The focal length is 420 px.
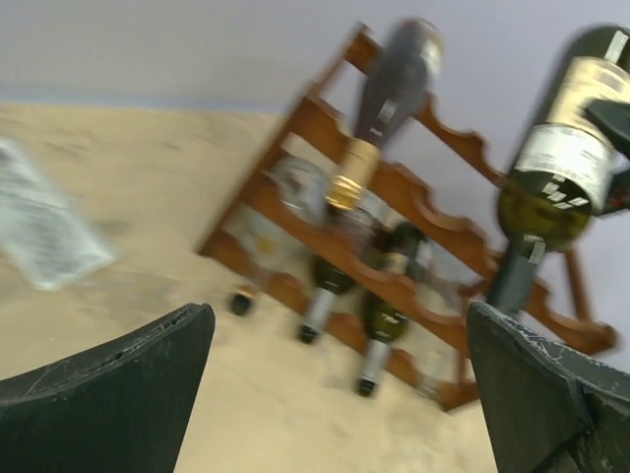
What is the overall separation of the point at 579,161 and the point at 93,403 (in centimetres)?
31.4

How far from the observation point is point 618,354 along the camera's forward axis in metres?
0.63

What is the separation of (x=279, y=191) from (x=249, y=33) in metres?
0.28

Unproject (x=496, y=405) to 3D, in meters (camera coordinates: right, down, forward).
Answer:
(0.050, 0.046, 0.110)

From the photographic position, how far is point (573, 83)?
31.3 cm

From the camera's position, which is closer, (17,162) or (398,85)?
(398,85)

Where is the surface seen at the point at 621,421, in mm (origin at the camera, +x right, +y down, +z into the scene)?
(44, 27, 56)

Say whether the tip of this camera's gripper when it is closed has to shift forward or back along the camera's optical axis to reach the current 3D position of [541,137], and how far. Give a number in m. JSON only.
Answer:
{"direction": "forward", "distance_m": 0.156}

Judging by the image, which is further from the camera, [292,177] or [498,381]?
[292,177]

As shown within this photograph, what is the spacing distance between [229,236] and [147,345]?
16.69 inches

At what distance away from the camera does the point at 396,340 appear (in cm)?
56.5

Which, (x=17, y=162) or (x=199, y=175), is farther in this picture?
(x=199, y=175)

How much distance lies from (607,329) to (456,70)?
0.51 m

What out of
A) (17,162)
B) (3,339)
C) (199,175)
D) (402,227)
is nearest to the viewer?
(3,339)

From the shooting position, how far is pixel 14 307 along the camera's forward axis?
408 millimetres

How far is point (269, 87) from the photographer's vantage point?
0.72 metres

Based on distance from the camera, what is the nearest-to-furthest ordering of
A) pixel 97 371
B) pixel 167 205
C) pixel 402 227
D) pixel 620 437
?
pixel 620 437 < pixel 97 371 < pixel 167 205 < pixel 402 227

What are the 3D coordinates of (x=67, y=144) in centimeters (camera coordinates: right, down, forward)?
(-28.9, -10.8, 52.8)

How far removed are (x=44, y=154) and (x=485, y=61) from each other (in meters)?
0.66

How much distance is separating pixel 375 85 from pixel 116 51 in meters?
0.32

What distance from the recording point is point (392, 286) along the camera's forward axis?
48.1 centimetres

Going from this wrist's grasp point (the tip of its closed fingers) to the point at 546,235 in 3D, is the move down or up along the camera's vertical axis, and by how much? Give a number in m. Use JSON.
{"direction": "up", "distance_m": 0.027}

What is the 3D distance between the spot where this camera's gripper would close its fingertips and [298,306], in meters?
0.42

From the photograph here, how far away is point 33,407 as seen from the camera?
0.239 feet

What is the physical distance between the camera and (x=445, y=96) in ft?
2.52

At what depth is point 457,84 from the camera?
2.449 ft

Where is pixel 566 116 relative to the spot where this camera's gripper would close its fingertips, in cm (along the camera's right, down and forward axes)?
(18.3, -11.7, 15.4)
